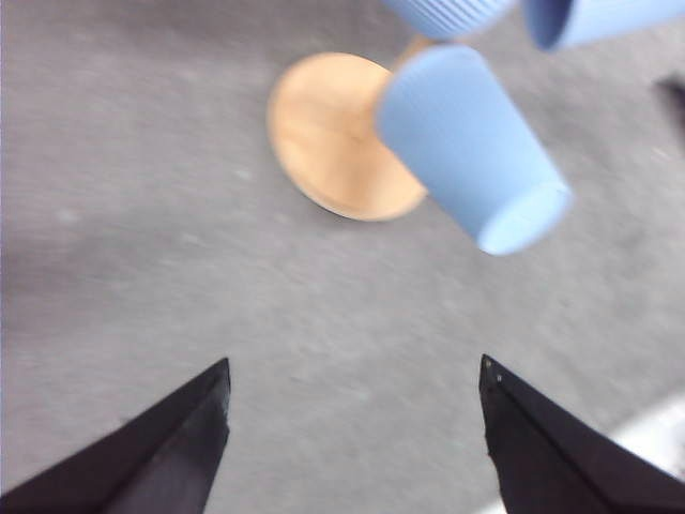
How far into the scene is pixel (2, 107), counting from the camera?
about 32.7 centimetres
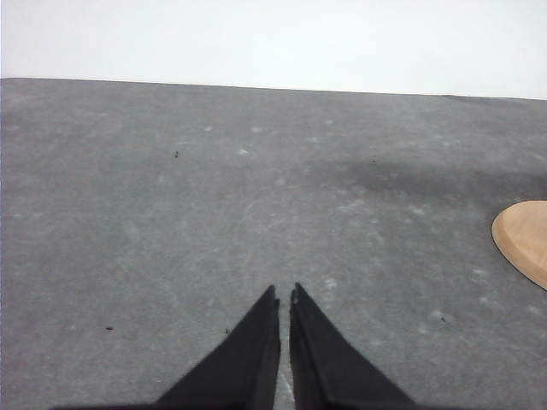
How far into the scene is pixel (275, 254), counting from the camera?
about 31.5 centimetres
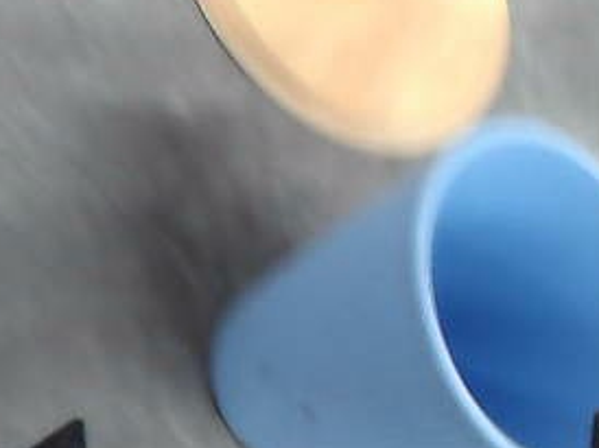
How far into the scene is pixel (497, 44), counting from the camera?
about 39.9 centimetres
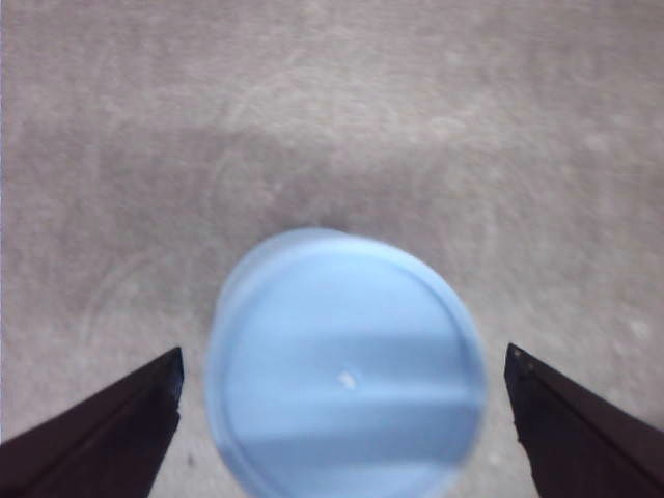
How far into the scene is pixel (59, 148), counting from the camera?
about 19.7 centimetres
